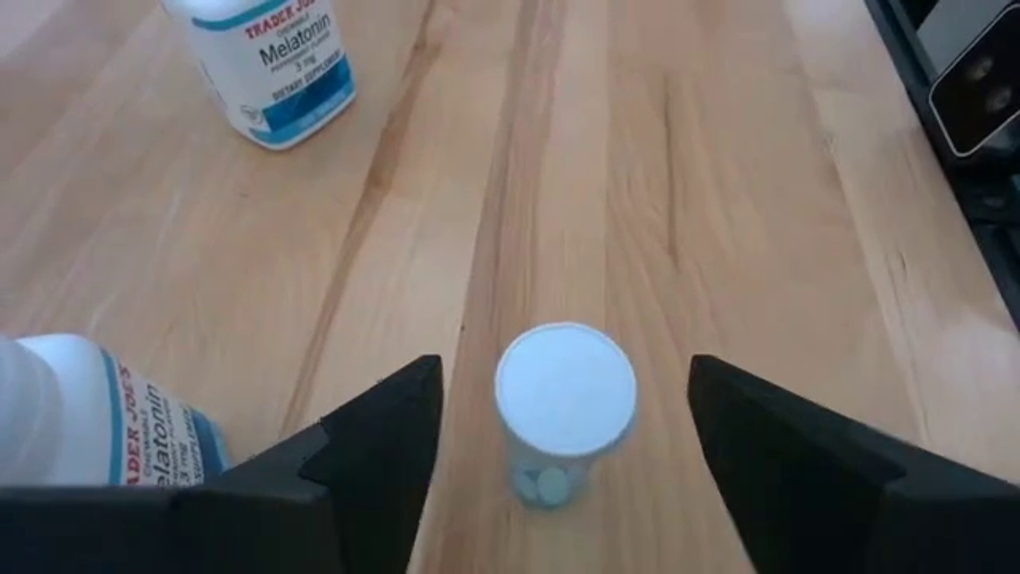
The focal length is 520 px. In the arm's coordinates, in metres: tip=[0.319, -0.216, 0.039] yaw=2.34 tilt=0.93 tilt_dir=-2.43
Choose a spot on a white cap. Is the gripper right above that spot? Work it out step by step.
White cap: at (564, 373)
Where the gripper would land: (561, 382)
Error right in the image ~ -0.002 m
Error up in the image ~ -0.005 m
Image right, in the arm's axes = (cos(yaw), sin(yaw)) = (cos(2.34), sin(2.34)) = (-0.696, 0.718)
Image up, in the arm's axes = (-sin(yaw), cos(yaw)) = (-0.718, -0.696)
Move = error right * image right + error up * image up = -0.002 * (-0.696, 0.718) + (-0.005) * (-0.718, -0.696) = (0.005, 0.002) m
Goal = tip + move = (0.319, -0.216) + (0.005, 0.002) = (0.324, -0.214) m
Distance to move = sqrt(0.005**2 + 0.002**2) = 0.005 m
Lined up (within 0.02 m)? 0.005 < 0.02, so yes
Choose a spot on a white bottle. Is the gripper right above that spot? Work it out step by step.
White bottle: at (98, 431)
Where the gripper would land: (561, 382)
Error right in the image ~ -0.085 m
Error up in the image ~ -0.016 m
Image right, in the arm's axes = (cos(yaw), sin(yaw)) = (cos(2.34), sin(2.34)) = (-0.696, 0.718)
Image up, in the arm's axes = (-sin(yaw), cos(yaw)) = (-0.718, -0.696)
Move = error right * image right + error up * image up = -0.085 * (-0.696, 0.718) + (-0.016) * (-0.718, -0.696) = (0.071, -0.050) m
Goal = tip + move = (0.319, -0.216) + (0.071, -0.050) = (0.390, -0.266) m
Distance to move = sqrt(0.071**2 + (-0.050)**2) = 0.087 m
Lined up (within 0.02 m)? 0.087 >= 0.02, so no
